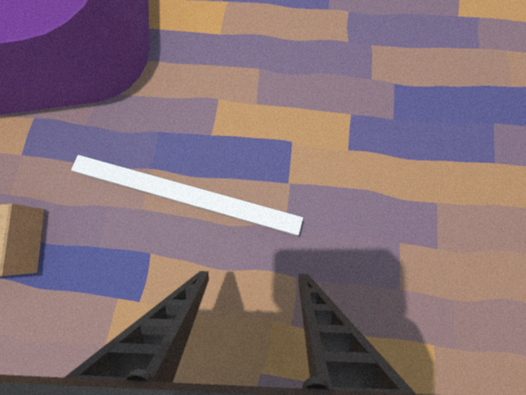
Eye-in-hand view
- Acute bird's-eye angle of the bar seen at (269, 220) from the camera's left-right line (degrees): 16
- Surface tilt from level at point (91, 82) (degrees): 90
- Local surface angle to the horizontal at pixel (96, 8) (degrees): 90
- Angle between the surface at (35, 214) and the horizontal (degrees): 90
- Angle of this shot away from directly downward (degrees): 12
